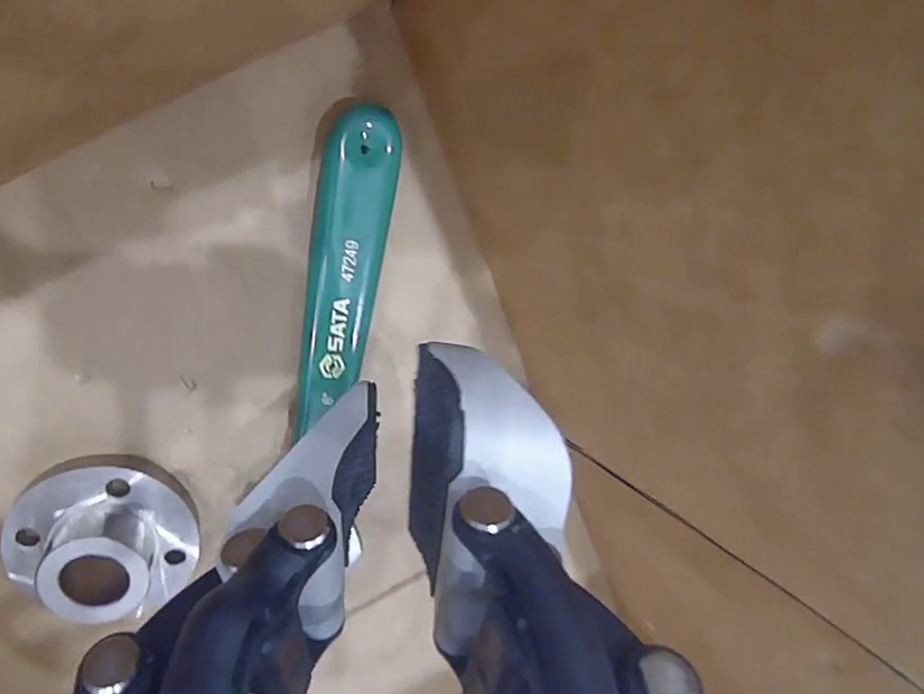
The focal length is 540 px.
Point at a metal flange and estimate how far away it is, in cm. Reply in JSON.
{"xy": [101, 538], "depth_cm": 17.6}
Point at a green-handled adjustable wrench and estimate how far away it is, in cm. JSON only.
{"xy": [360, 168], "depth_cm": 17.0}
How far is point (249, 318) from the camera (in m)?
0.192
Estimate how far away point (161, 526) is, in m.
0.195
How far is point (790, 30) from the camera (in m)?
0.079
